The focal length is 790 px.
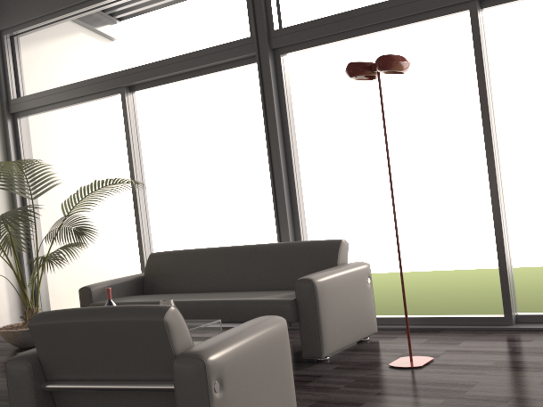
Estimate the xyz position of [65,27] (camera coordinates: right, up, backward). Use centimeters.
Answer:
(-235, 202, -886)

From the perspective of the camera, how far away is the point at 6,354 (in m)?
6.47

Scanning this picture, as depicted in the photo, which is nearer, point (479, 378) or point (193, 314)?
point (479, 378)

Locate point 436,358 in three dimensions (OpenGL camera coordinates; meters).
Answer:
(0.97, -0.92, -4.79)

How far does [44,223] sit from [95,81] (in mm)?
1898

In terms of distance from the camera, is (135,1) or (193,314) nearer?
(193,314)

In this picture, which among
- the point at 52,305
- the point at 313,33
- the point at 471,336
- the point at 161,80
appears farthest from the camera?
the point at 52,305

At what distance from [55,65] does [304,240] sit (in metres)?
4.01

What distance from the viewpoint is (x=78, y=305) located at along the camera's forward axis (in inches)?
340

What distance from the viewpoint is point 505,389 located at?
398 cm

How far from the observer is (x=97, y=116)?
9.17 meters

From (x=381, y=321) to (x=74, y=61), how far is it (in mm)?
4954

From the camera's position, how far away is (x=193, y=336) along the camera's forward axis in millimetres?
4956

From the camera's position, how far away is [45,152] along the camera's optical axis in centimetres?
843

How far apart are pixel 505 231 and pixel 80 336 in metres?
3.42

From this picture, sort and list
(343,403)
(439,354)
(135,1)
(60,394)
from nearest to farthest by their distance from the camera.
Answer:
(60,394) < (343,403) < (439,354) < (135,1)

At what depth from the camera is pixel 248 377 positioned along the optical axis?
3.10 metres

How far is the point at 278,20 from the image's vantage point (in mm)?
6346

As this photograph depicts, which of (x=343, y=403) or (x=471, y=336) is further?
(x=471, y=336)

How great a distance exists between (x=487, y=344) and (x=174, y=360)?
2.78m

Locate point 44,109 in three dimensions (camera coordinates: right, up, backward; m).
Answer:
(-2.27, 0.94, -7.73)

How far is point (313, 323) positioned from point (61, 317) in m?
2.20

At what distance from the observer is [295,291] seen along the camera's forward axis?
501 centimetres
